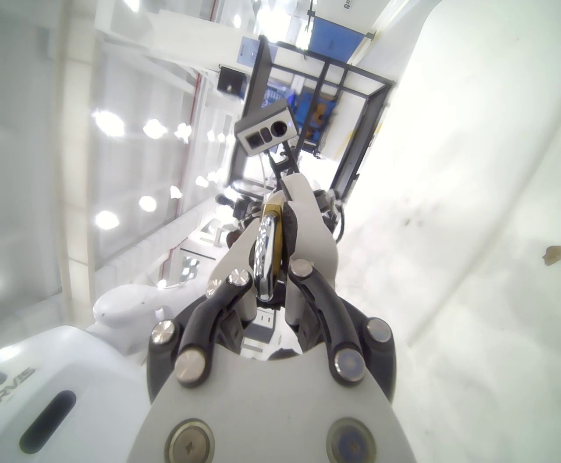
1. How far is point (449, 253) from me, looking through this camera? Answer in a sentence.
The z-distance from the camera to point (449, 253) is 20.6 centimeters.
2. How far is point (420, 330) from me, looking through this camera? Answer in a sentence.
The z-distance from the camera to point (420, 330) is 21.2 centimeters.
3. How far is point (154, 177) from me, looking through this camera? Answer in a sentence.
The z-distance from the camera to point (154, 177) is 460.7 centimeters.
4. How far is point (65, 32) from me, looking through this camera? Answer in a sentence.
The z-distance from the camera to point (65, 32) is 232.0 centimeters.
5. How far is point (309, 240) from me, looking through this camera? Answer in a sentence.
The z-distance from the camera to point (309, 240) is 12.2 centimeters.
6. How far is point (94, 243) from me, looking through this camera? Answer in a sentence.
The z-distance from the camera to point (94, 243) is 366.9 centimeters.
